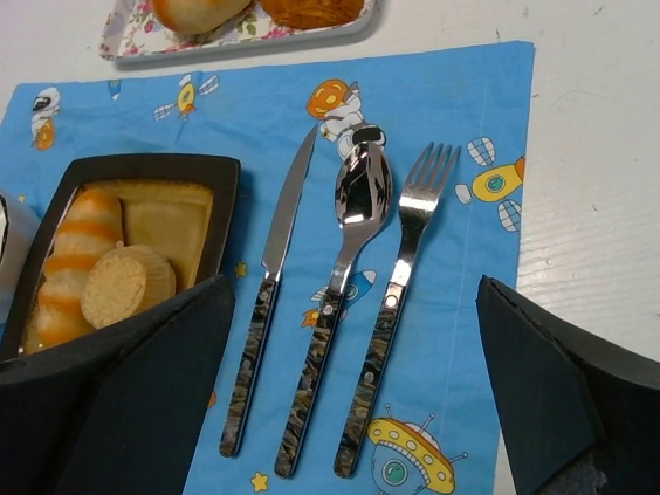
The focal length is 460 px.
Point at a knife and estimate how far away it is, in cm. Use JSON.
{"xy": [270, 283], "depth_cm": 31.4}
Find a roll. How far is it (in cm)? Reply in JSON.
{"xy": [71, 255], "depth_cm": 34.0}
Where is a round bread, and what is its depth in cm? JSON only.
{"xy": [125, 283], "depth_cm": 30.9}
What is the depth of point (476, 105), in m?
0.303
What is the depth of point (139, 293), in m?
0.307
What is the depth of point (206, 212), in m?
0.346
